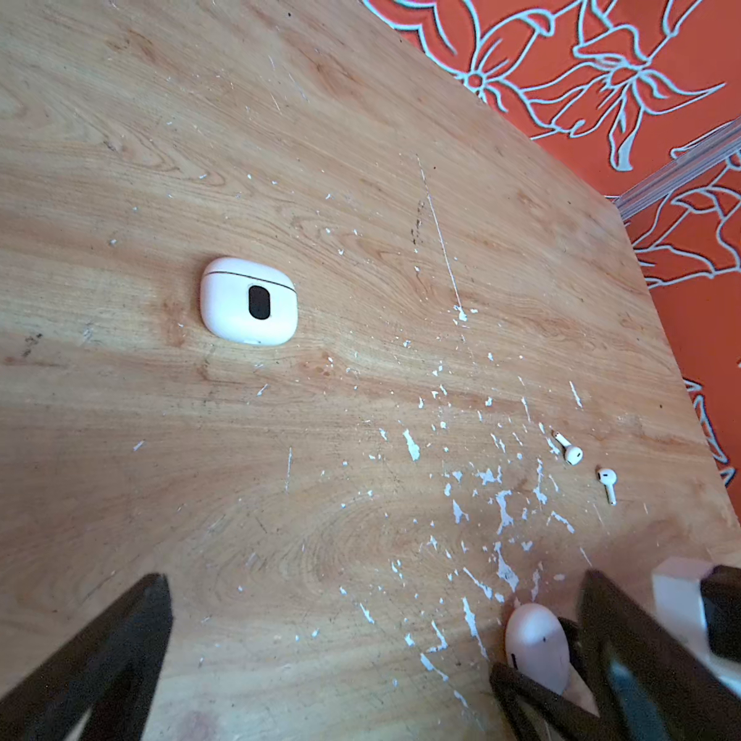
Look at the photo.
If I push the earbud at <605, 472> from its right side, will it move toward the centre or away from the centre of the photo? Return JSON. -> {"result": "toward the centre"}
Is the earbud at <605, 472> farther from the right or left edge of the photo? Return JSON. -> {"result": "left"}
